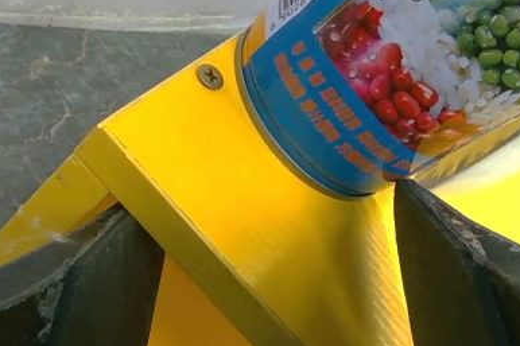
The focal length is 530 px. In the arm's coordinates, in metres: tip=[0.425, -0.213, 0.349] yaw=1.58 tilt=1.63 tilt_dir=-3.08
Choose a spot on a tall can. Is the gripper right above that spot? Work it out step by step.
Tall can: at (441, 16)
Spot straight below the gripper: (278, 190)
Error right in the image ≈ -0.011 m (measured parallel to the ground, though from here the point appears right of the landing spot)
Error up in the image ≈ 0.000 m
Image right, in the arm's axes = (cos(yaw), sin(yaw)) = (cos(1.58), sin(1.58)) = (-0.009, 1.000)
Image up, in the arm's axes = (-sin(yaw), cos(yaw)) = (-1.000, -0.009)
Move = error right × image right + error up × image up = -0.011 × (-0.009, 1.000) + 0.000 × (-1.000, -0.009) = (0.000, -0.011) m
Target = tip + move = (0.425, -0.213) + (0.000, -0.011) = (0.425, -0.224) m
Distance to move = √(0.000² + (-0.011)²) = 0.011 m
Lined up (within 0.02 m)? 0.011 < 0.02, so yes
